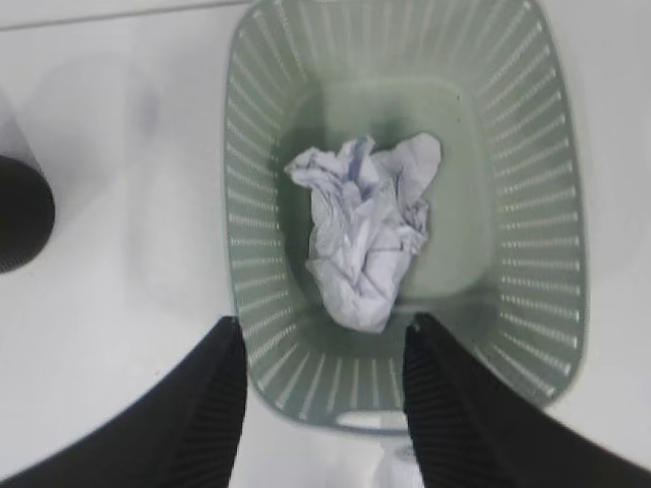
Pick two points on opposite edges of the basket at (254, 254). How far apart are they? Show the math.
Physical size: about 16.0 cm
Edges: (226, 218), (583, 218)
Size in the image = 583 - 226 = 357 px
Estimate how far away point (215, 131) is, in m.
0.322
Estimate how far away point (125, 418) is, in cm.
7.5
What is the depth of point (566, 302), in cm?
22.3
